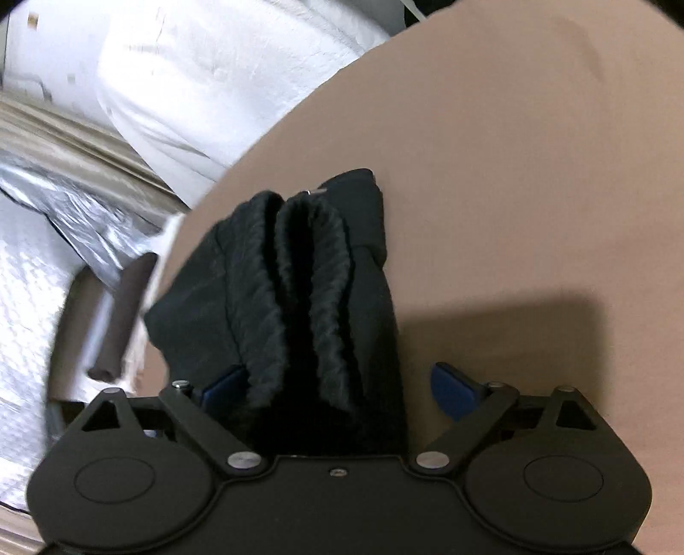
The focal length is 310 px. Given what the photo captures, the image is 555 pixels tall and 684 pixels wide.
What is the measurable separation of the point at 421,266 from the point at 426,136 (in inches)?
4.94

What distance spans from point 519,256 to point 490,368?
0.062 meters

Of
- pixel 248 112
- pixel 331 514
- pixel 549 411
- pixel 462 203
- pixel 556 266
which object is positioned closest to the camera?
pixel 331 514

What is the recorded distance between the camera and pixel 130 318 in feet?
2.150

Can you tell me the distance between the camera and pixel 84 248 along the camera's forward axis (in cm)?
105.1

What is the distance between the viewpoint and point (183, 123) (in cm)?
65.6

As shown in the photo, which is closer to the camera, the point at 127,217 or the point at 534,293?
the point at 534,293

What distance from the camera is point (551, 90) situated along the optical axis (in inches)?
6.48

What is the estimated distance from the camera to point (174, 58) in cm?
51.4

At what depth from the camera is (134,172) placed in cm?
109.7

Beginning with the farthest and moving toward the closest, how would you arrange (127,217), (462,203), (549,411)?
(127,217)
(462,203)
(549,411)

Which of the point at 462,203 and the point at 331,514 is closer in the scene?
the point at 331,514

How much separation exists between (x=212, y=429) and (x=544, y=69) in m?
0.324

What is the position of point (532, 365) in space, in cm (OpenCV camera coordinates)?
(9.1, 2.9, 12.8)

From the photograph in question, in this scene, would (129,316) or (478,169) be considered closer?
(478,169)

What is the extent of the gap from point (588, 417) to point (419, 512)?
0.059 meters

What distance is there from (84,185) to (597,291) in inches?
61.41

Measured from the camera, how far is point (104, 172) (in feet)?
3.289

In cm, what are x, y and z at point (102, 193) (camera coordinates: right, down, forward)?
(-100.2, -46.5, 103.2)

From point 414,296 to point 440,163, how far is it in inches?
4.23

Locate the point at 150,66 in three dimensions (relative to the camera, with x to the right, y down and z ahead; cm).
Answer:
(-46.7, -58.7, 52.7)

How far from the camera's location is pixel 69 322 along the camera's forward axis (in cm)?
100.8

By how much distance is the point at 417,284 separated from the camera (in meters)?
0.190
